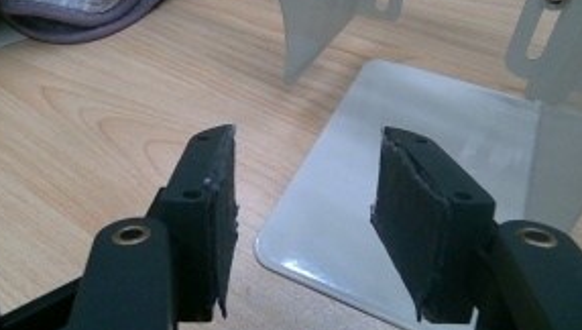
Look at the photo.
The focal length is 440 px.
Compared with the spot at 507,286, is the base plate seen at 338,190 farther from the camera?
yes
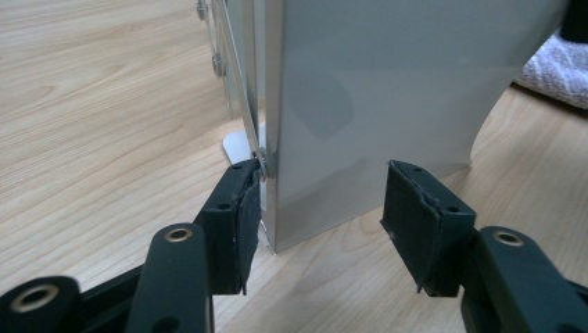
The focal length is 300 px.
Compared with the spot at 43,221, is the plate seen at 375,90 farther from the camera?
no
